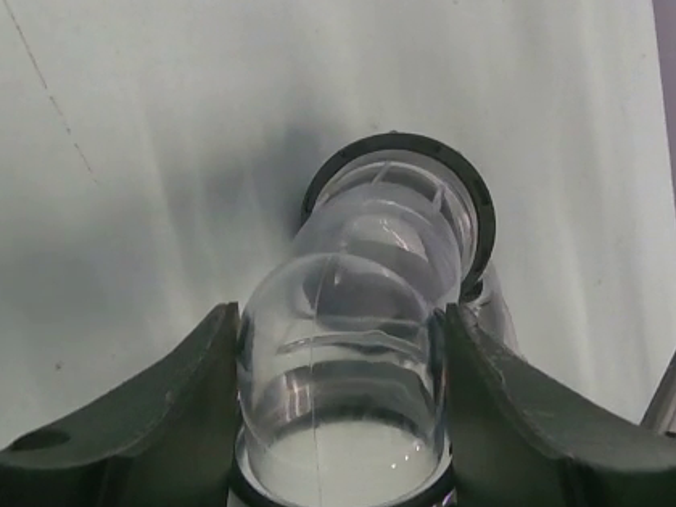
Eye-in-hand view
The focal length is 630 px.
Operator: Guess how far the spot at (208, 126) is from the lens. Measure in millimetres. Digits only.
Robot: 201
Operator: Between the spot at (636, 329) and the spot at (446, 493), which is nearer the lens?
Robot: spot at (446, 493)
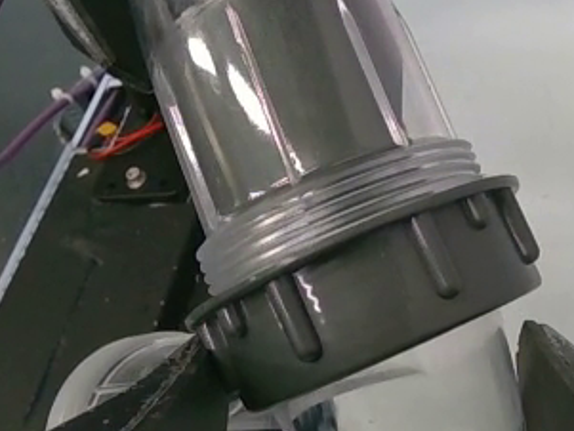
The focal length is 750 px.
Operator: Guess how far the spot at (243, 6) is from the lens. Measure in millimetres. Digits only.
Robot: 139
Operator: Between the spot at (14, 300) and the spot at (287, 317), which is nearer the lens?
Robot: spot at (287, 317)
